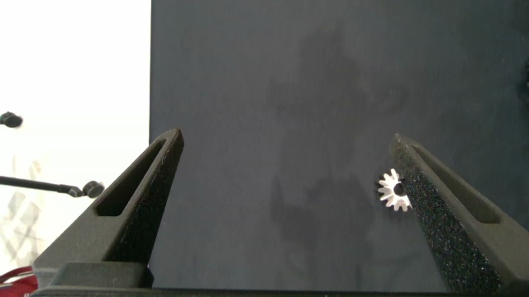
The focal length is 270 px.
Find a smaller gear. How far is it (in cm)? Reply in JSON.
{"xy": [392, 189], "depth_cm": 32.5}
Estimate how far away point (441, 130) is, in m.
0.34
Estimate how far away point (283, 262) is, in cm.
37.0
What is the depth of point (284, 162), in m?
0.38
